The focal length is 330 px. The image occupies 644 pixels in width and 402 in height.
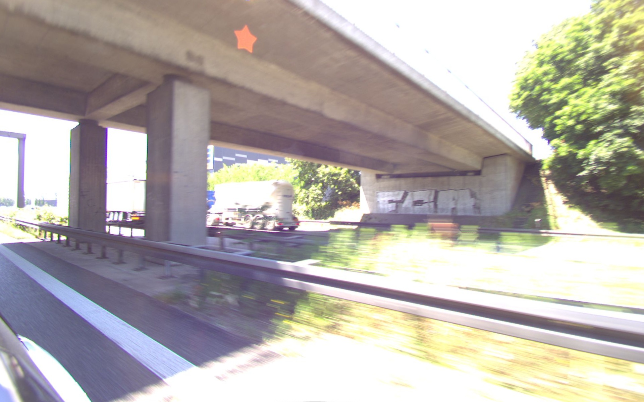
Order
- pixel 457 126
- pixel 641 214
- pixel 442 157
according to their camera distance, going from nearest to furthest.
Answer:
pixel 457 126, pixel 442 157, pixel 641 214

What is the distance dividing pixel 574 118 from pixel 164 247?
25.0 meters

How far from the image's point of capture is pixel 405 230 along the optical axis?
17.4 feet

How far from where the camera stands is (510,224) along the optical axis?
23.4m

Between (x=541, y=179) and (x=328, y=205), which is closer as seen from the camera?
(x=541, y=179)

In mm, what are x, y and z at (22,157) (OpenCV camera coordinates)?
(-22751, -3194, 25840)

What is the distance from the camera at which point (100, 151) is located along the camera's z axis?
13.8m

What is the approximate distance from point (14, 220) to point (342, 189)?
86.4ft

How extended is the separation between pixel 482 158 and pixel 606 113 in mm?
7840

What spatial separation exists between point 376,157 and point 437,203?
6764mm

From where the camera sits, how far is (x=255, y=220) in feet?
20.2

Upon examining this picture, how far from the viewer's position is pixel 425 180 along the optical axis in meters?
29.8

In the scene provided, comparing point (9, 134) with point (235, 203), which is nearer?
point (235, 203)

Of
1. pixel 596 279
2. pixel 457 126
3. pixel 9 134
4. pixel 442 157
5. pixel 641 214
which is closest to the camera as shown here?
pixel 596 279

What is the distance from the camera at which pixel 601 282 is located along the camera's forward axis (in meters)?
3.16

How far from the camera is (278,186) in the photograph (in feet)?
79.6

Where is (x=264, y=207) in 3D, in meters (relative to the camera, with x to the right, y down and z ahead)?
(-0.93, 0.14, 5.93)

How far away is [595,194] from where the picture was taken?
24.9m

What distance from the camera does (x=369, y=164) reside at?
2896 cm

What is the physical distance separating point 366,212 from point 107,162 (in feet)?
79.3

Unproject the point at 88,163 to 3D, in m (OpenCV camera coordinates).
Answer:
(-9.20, -1.43, 13.47)

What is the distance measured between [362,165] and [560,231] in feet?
47.5

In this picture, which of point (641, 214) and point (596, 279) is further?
point (641, 214)
